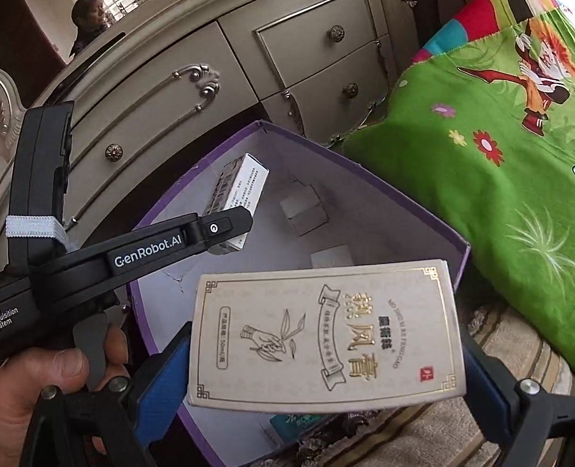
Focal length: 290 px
- the point at (271, 11) camera distance: 30.8 centimeters
- front-most of the point at (193, 201), the point at (350, 153): the point at (350, 153)
- dist the point at (386, 220) to the point at (271, 11): 31.7 centimeters
- the point at (339, 58) depth (from camera): 39.8 centimeters
- camera depth of the point at (208, 125): 40.7 centimeters
- the point at (386, 220) range from camera: 25.4 centimeters
